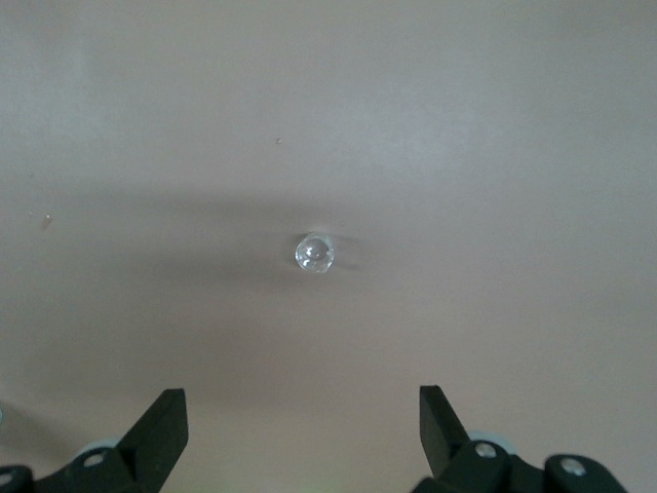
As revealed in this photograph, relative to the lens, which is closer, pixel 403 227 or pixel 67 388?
pixel 403 227

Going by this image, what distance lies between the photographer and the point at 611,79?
1.790 ft

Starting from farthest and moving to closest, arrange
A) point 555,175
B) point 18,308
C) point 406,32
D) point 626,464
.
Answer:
point 626,464 → point 18,308 → point 555,175 → point 406,32

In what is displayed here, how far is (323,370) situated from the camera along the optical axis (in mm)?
636

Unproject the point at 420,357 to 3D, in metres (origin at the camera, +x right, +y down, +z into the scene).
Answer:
(0.142, 0.174, 0.630)

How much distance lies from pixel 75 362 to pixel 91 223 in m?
0.233

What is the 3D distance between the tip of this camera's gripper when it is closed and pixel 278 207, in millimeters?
444

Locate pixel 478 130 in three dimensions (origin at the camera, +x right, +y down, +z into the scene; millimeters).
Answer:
(209, -166, 561)

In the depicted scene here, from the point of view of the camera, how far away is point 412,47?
54.0cm

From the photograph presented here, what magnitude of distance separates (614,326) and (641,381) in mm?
109

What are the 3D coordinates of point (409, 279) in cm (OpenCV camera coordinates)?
(11.8, 4.8, 60.5)

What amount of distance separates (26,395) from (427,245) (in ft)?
2.284

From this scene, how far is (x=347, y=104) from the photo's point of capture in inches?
21.89

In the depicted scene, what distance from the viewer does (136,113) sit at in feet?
1.842

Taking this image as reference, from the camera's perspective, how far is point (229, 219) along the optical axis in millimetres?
590

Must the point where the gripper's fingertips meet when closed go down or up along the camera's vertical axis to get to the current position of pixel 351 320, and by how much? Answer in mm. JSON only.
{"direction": "down", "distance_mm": 53}

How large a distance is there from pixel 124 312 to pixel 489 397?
59.9cm

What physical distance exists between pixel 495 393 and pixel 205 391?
0.471m

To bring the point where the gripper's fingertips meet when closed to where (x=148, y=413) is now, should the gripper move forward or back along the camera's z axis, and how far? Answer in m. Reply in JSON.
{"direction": "back", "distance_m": 0.022}

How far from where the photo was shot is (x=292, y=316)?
61.9 cm

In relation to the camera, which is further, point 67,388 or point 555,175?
point 67,388

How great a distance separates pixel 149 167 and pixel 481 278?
521mm

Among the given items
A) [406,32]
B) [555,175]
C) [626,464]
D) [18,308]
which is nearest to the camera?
[406,32]

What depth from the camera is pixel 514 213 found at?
583 millimetres

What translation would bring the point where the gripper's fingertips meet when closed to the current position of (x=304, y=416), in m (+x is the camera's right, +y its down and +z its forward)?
(-0.033, 0.218, 0.489)

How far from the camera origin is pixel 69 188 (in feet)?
1.915
